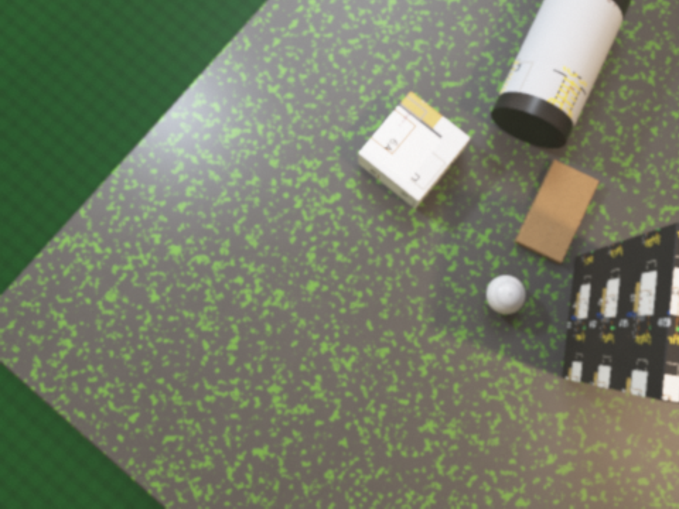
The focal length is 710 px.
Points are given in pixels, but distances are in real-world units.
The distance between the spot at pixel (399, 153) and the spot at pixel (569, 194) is 152 millimetres.
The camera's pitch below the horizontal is 84 degrees.
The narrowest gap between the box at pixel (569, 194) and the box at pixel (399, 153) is 74 millimetres.
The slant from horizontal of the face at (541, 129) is 90 degrees.
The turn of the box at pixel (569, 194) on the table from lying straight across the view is 63 degrees.
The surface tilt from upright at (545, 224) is 90 degrees.
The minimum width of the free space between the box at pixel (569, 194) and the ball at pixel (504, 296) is 31 millimetres.
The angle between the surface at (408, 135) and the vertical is 90 degrees.
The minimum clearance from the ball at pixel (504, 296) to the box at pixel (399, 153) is 89 millimetres.
